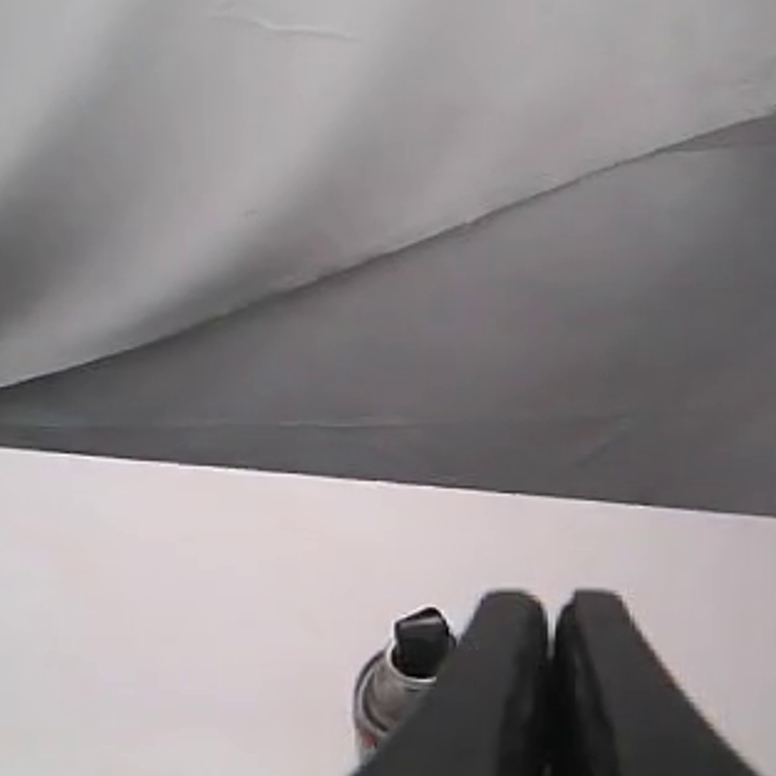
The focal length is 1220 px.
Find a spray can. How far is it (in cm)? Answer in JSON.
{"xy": [395, 680], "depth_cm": 46.1}
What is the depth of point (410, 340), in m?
1.077
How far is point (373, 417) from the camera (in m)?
1.129
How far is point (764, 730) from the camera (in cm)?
62.2
